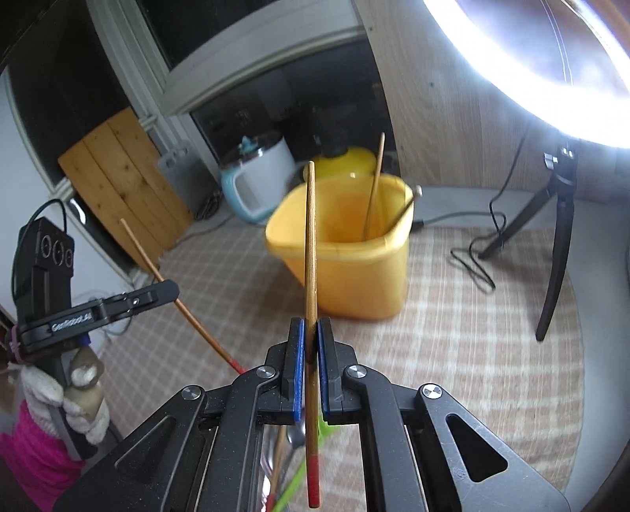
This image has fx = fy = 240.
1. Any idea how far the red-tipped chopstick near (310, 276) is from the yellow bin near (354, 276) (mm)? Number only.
93
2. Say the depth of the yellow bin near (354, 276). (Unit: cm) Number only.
21.5
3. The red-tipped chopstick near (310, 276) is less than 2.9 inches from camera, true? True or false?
False
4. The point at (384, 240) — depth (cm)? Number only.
18.1
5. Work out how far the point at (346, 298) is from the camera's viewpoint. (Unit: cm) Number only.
26.0
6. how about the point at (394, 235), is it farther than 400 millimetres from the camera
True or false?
False
